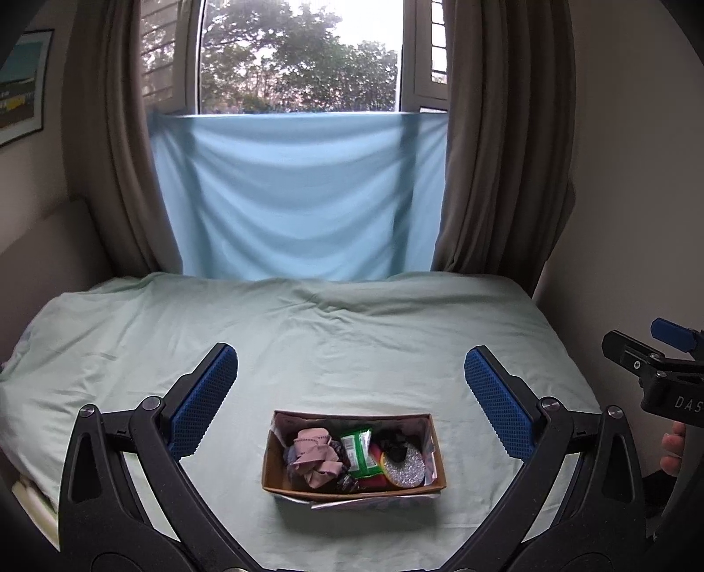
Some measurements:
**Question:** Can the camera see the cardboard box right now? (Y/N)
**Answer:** Y

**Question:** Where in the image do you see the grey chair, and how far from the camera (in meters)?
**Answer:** Not in this picture

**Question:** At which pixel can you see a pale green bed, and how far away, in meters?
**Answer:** (352,343), 0.747 m

